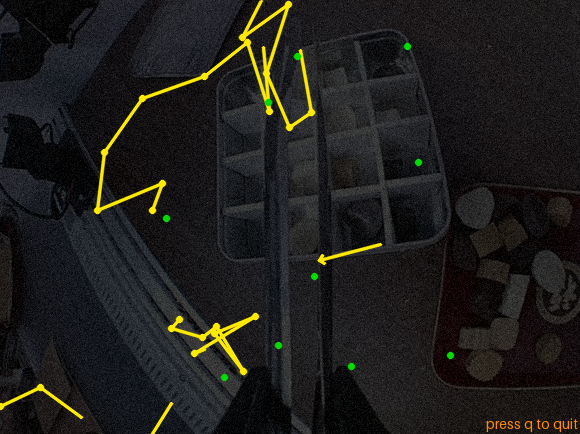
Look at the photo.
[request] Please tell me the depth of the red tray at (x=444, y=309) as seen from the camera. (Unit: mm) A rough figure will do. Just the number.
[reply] 219
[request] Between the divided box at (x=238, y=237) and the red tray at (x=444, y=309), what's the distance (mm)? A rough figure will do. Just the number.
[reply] 188
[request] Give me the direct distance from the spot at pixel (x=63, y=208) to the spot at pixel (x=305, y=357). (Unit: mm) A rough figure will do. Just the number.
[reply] 430
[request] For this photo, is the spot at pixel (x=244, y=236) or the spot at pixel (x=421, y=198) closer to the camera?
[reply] spot at pixel (x=421, y=198)
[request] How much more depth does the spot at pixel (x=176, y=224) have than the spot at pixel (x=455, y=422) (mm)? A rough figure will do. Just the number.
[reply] 132
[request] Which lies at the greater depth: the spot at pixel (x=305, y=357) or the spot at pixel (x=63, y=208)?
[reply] spot at pixel (x=63, y=208)
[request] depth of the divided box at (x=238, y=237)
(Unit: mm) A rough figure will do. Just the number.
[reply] 274
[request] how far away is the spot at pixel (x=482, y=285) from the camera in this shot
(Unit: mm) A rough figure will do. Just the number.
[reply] 205
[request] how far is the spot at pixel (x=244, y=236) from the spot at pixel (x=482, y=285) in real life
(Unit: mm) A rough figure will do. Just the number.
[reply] 212
